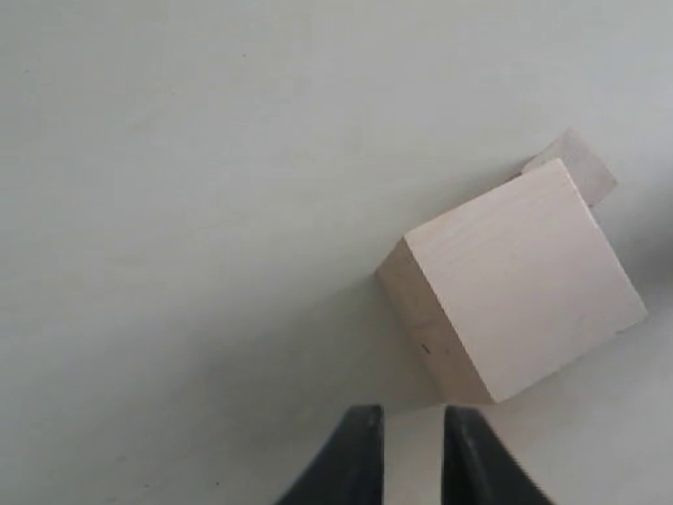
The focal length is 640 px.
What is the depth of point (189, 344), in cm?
30.5
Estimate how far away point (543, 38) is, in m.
0.38
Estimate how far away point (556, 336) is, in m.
0.26
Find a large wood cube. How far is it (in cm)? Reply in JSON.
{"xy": [510, 285], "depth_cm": 26.1}
